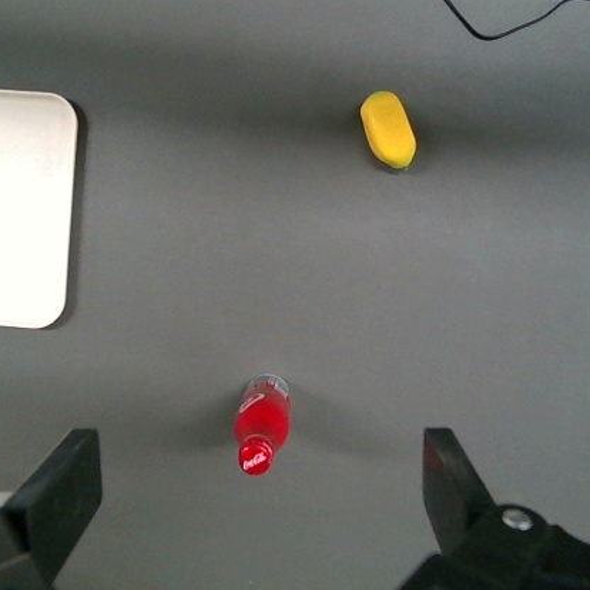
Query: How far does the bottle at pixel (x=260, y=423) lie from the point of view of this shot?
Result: 486 millimeters
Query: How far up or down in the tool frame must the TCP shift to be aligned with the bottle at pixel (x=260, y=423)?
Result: down 142 millimeters
